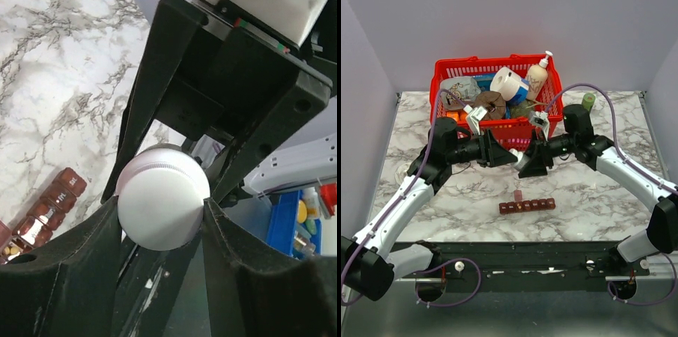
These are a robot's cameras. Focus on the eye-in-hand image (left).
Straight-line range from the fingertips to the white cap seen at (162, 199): 2.0 cm.
